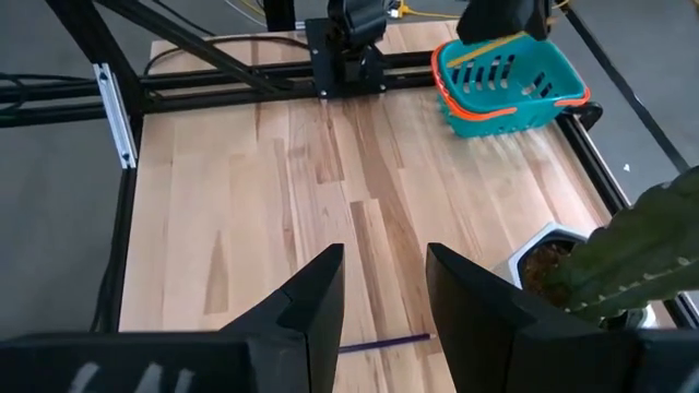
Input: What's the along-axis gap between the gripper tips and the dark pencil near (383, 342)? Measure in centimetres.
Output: Roughly 26.0 centimetres.
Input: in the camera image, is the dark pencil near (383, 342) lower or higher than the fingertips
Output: Lower.
